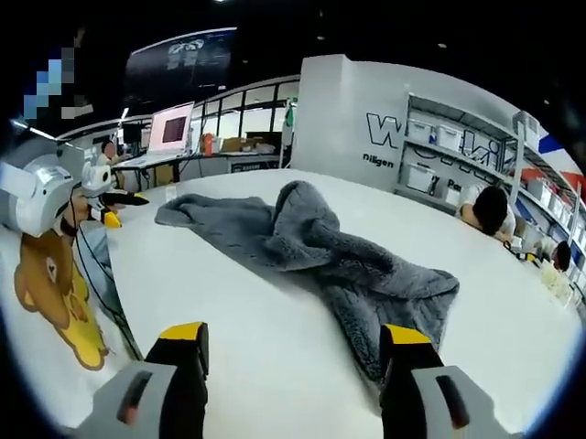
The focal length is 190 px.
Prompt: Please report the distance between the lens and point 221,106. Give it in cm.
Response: 414.4 cm

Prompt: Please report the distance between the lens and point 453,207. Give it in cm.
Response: 150.7 cm

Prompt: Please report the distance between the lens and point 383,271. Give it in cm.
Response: 19.7 cm

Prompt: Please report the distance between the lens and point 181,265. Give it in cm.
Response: 26.0 cm

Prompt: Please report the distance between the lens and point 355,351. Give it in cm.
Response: 16.5 cm

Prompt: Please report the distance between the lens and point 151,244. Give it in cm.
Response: 29.6 cm

